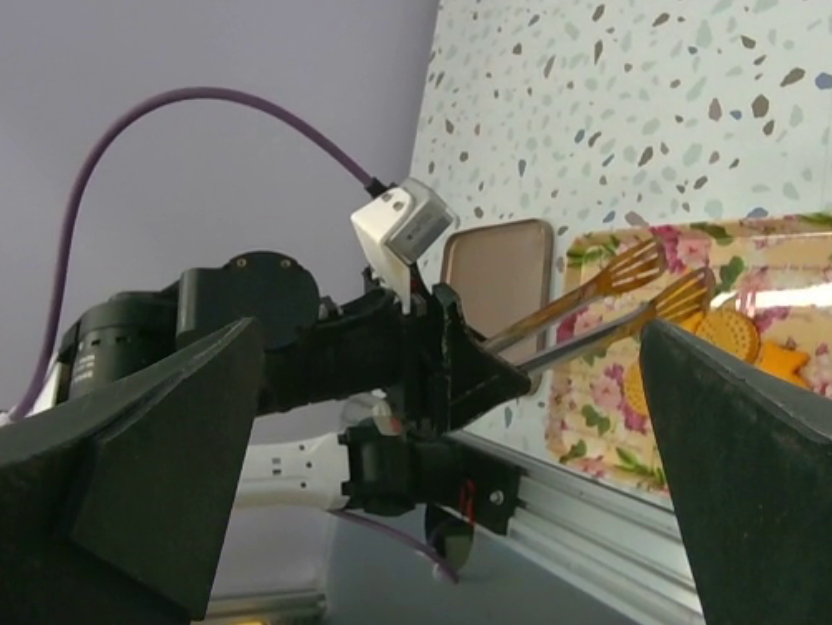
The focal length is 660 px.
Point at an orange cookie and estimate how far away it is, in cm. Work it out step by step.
Location: (729, 329)
Opposite edges: (705, 318), (760, 345)
Size in the image = √((760 − 705)² + (345 − 318)²) = 61 px
Physical size ≈ 4.4 cm
Depth = focal length × physical size ÷ size in the image = 660 × 4.4 ÷ 61 = 47.6 cm
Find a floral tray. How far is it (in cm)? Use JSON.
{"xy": [814, 278], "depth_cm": 44.8}
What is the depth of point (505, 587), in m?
0.627
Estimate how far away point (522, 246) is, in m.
0.710
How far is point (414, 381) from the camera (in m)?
0.404
